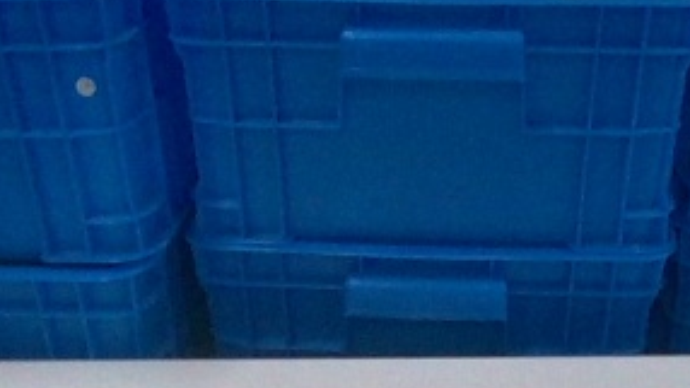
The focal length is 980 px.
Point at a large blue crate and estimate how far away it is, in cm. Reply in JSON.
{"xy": [490, 112], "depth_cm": 57.4}
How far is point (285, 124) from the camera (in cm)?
58.2
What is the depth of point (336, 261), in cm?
62.3
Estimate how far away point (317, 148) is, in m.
0.59
